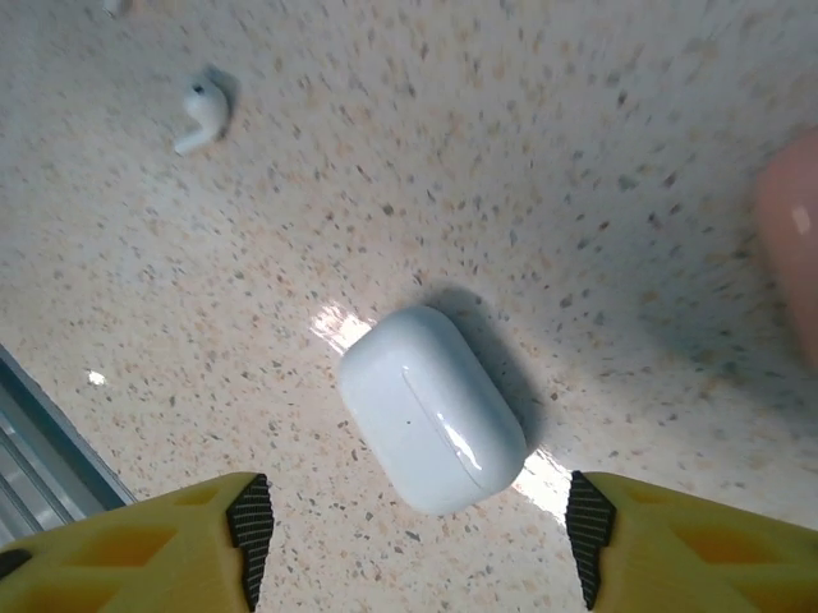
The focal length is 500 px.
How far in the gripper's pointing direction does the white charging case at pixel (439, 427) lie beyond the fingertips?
about 4.1 centimetres
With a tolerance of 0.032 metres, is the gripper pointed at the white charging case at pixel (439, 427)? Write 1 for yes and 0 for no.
1
